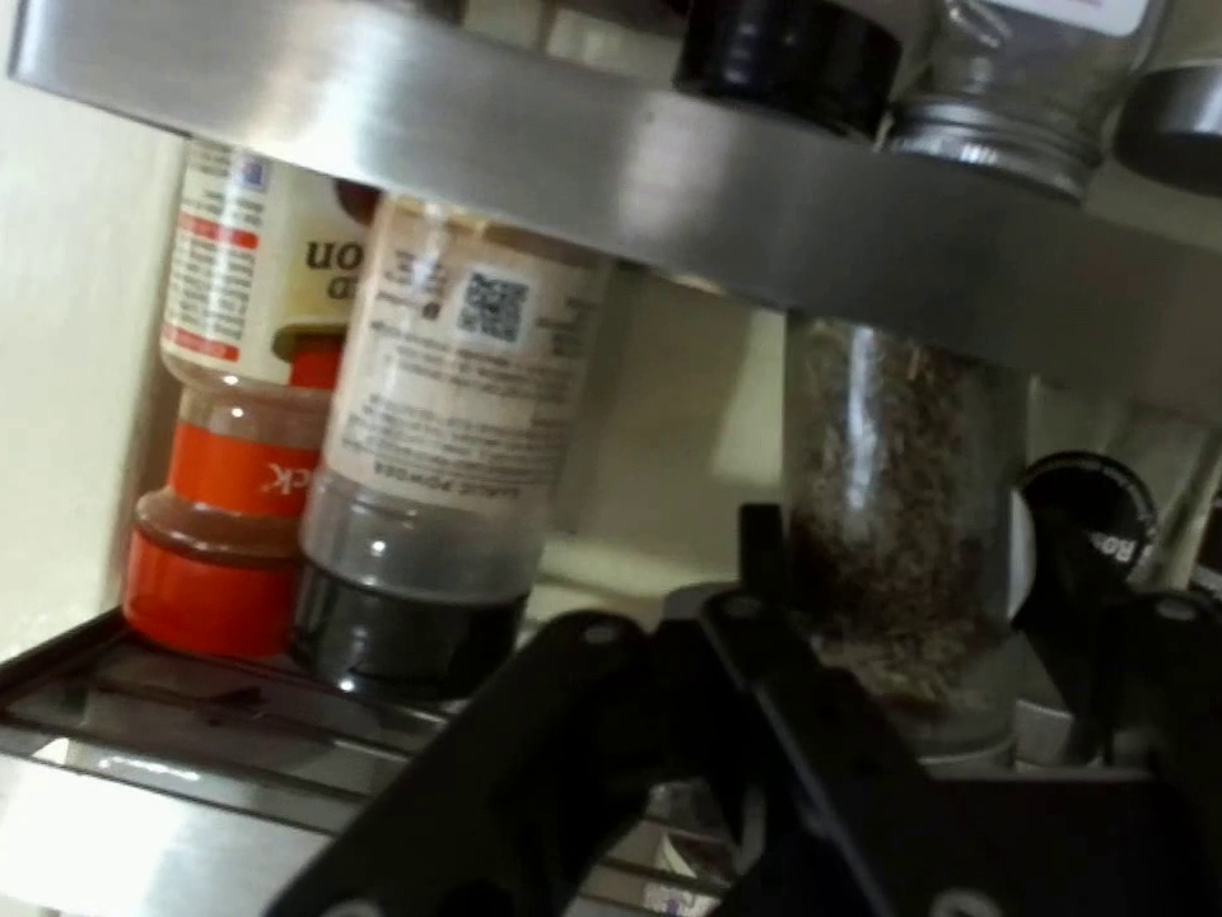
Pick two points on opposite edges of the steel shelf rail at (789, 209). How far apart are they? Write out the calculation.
Real size ≈ 2.5 cm
Edge pixels: (764, 302), (812, 131)
Size in pixels = √((812 - 764)² + (302 - 131)²) = 178 px
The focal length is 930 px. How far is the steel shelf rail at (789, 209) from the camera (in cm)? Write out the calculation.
Depth = focal length × real size / size in pixels = 930 × 2.5 / 178 = 13.1 cm
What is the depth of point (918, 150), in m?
0.179
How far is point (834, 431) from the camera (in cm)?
15.3
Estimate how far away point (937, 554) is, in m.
0.149
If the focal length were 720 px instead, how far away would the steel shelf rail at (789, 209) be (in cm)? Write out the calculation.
Depth = focal length × real size / size in pixels = 720 × 2.5 / 178 = 10.1 cm
